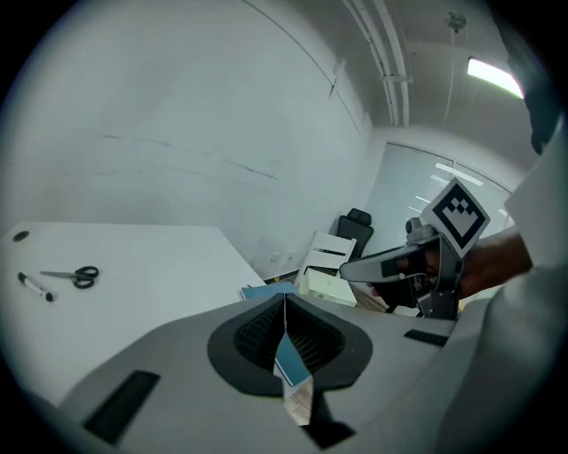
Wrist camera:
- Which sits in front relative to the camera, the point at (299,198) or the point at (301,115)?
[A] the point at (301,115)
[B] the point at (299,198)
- A
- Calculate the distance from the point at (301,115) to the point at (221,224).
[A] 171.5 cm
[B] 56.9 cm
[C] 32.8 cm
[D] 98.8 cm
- D
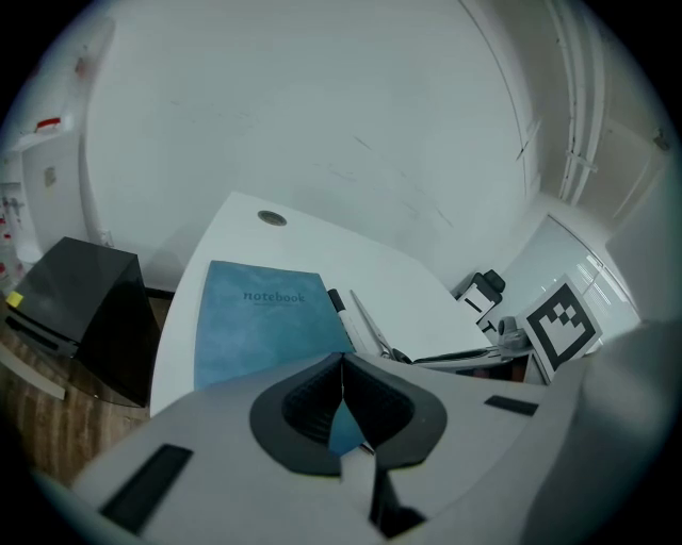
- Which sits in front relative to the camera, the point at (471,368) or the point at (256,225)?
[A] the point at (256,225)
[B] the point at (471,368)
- B
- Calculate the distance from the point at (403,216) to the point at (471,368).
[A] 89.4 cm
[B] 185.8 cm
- A
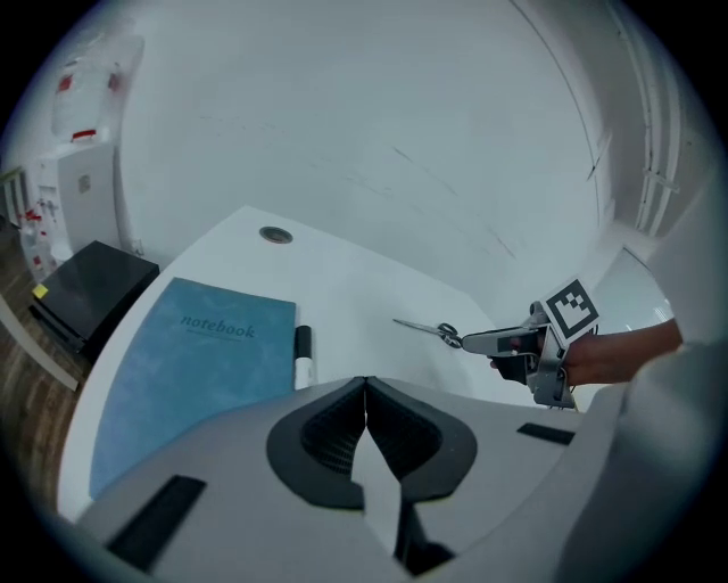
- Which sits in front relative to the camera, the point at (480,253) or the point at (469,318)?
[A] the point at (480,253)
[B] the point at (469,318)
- B
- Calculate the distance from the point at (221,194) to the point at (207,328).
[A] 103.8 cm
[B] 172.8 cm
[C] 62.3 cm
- C
